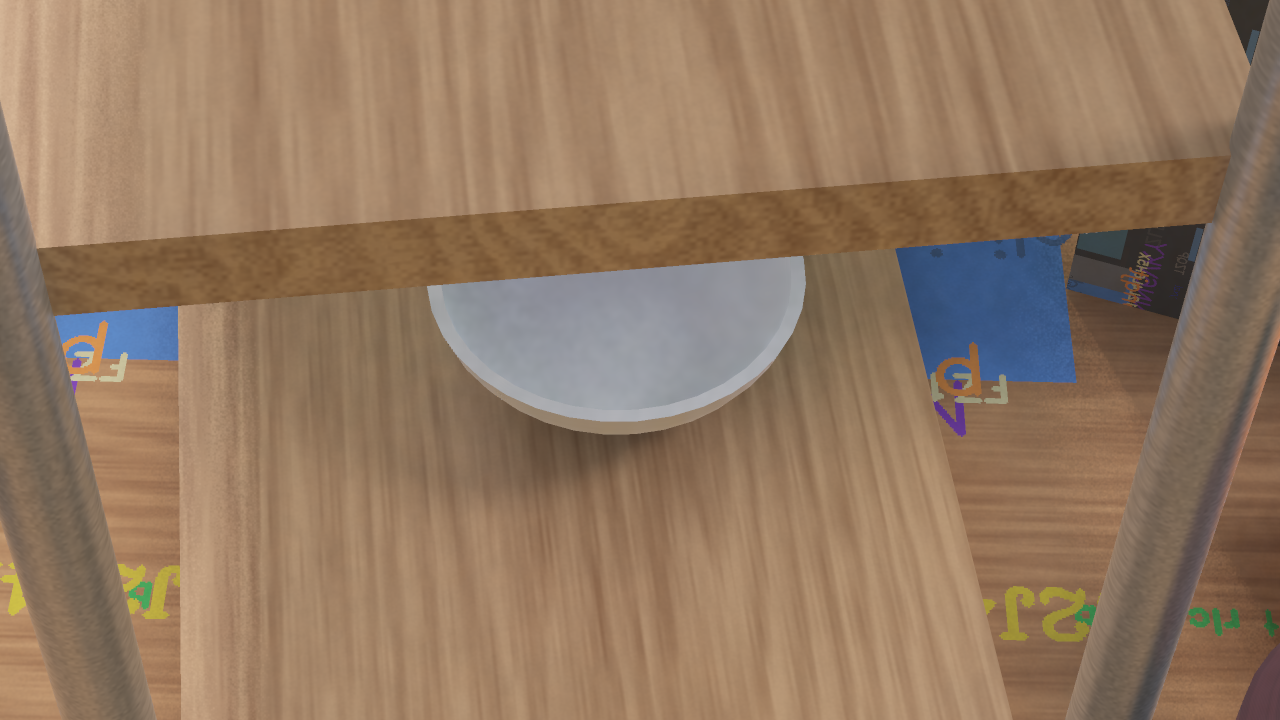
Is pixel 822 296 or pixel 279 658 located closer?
pixel 279 658

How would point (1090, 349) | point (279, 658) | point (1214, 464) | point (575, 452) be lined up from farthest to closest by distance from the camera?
point (1090, 349), point (575, 452), point (279, 658), point (1214, 464)

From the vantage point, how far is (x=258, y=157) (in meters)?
0.311

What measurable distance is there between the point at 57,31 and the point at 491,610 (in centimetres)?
20.8

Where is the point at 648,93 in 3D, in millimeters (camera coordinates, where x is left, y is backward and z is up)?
(-1, -319, 34)

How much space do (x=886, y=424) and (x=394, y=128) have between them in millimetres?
241

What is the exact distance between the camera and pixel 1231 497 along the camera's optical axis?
21.31 inches

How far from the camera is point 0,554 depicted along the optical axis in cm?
52.6

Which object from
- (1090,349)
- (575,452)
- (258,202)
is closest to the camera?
(258,202)

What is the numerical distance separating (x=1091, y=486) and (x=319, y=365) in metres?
0.169

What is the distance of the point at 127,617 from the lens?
36.0cm

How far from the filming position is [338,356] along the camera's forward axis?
54.6 cm

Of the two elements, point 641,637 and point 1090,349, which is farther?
point 1090,349

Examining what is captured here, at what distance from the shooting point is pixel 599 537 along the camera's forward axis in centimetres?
51.6

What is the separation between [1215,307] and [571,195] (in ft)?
0.290

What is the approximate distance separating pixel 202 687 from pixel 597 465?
3.74 inches

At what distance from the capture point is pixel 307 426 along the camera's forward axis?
53.3 cm

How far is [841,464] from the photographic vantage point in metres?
0.529

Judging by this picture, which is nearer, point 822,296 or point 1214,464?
point 1214,464

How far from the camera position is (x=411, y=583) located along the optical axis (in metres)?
0.508

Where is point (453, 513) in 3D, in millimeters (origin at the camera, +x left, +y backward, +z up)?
(39, -520, -32)

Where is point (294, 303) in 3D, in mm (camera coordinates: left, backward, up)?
(77, -555, 13)

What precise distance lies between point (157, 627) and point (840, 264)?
0.561ft
